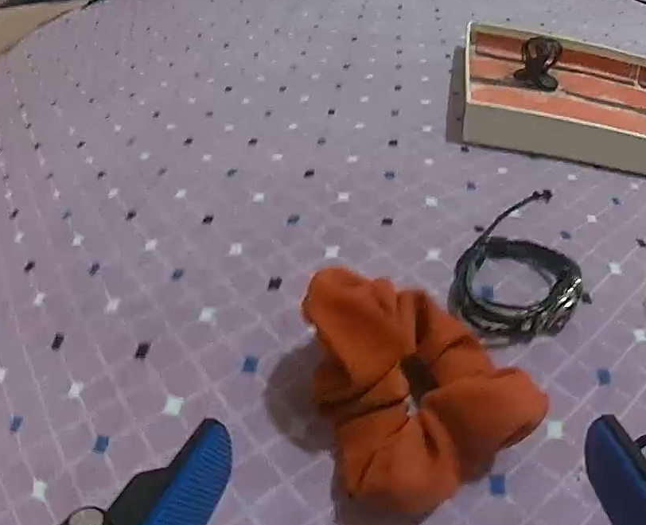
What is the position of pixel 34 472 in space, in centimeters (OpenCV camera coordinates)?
(-12.9, 8.7, 17.1)

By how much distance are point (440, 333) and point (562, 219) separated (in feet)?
0.497

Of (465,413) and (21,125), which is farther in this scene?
(21,125)

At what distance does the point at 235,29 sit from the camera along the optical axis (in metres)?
0.607

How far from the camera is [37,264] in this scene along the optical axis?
0.268 m

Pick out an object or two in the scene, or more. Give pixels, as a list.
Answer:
- orange scrunchie [416,389]

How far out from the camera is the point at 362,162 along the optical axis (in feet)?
1.090

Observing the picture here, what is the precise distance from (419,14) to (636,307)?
552 mm

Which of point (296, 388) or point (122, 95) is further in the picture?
point (122, 95)

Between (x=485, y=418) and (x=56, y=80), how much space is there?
627mm

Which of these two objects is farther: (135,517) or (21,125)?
(21,125)

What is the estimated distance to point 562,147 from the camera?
32.9 centimetres

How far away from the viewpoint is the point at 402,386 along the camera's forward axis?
0.537 ft

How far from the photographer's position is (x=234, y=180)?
324 mm

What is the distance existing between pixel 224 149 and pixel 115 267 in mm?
136

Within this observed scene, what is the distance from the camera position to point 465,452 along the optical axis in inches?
5.82

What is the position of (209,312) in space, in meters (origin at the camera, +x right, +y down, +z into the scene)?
(-0.056, 0.024, 0.234)

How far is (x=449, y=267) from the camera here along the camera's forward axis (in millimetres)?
249
